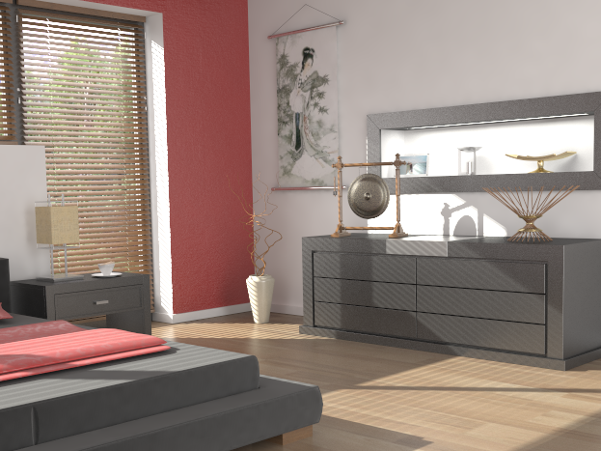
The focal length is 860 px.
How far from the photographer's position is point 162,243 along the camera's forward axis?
5.90 m

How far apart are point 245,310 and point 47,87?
7.08 feet

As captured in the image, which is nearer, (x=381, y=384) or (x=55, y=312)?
(x=381, y=384)

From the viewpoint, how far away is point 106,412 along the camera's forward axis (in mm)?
2614

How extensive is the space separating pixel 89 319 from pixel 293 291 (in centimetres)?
149

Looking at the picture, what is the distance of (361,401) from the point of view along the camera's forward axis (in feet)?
11.9

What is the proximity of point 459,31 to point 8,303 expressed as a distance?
120 inches

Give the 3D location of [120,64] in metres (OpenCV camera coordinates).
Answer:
(-1.23, -1.09, 5.80)

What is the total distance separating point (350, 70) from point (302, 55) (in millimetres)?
434

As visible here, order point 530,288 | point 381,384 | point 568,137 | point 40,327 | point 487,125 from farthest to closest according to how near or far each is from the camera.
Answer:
point 487,125 → point 568,137 → point 530,288 → point 381,384 → point 40,327

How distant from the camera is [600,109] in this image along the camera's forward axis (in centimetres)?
460

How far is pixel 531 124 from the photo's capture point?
16.9ft

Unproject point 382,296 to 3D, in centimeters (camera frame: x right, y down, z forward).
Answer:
(47, 41, 493)

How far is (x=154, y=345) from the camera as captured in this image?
3.19 meters

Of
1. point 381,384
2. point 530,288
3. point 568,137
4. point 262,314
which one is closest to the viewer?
point 381,384

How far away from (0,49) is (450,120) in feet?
8.95

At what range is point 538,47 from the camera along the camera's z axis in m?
4.83

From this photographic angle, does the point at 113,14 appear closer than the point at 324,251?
No

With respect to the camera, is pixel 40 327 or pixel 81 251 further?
pixel 81 251

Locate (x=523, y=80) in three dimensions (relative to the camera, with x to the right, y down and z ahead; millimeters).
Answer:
(1238, -803, 4904)

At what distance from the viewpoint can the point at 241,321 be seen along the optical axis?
19.4 ft

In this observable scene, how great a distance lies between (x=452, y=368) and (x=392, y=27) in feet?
7.56

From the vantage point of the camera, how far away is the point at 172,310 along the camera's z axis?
5861 mm
